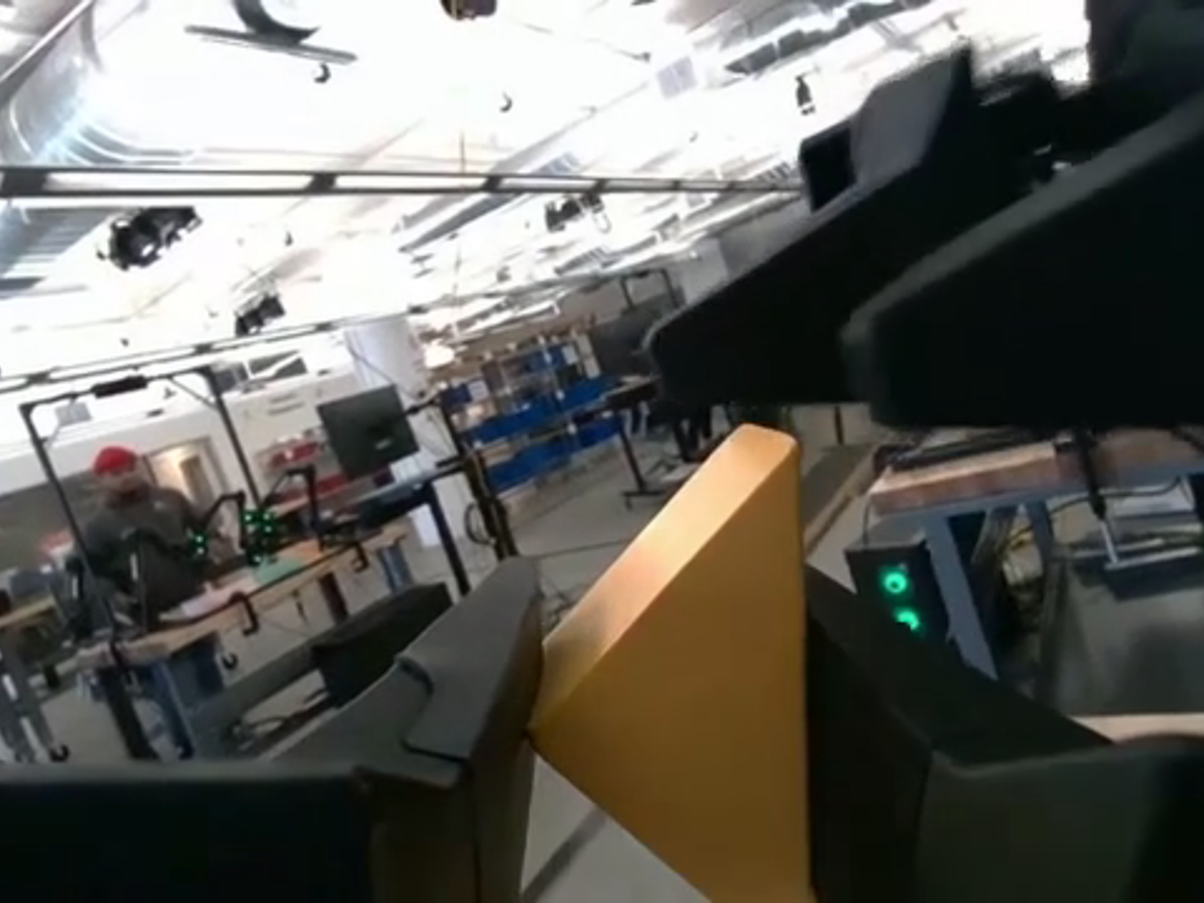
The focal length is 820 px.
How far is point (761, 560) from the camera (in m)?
0.08
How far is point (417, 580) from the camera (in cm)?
425.1
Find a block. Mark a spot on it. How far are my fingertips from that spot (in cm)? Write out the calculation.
Where the fingertips would meet: at (650, 601), depth ≈ 11.0 cm
Block: at (665, 726), depth ≈ 8.3 cm
Ahead = object depth − fingertip depth = 8.3 − 11.0 = -2.7 cm
Right of the fingertips ≈ -0.1 cm
Down from the fingertips ≈ 0.8 cm
Straight-line distance = √(ahead² + right² + down²) = √((-2.7)² + (-0.1)² + 0.8²) = 2.8 cm
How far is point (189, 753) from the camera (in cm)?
325.7
